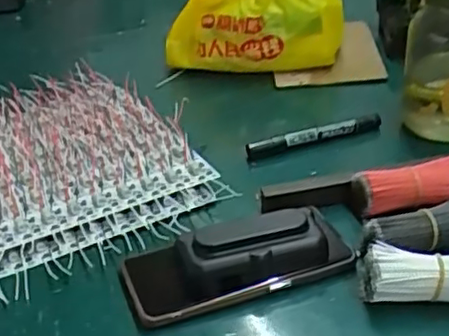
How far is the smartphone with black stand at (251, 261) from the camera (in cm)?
46.0
